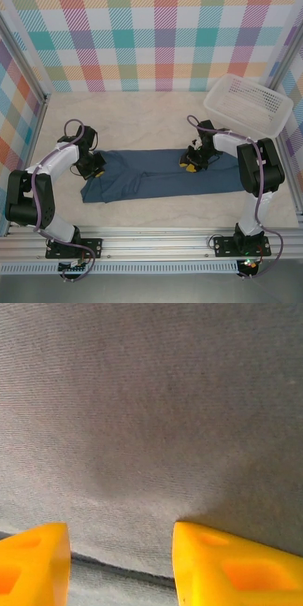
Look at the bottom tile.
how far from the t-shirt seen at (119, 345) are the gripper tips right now 5.2 centimetres
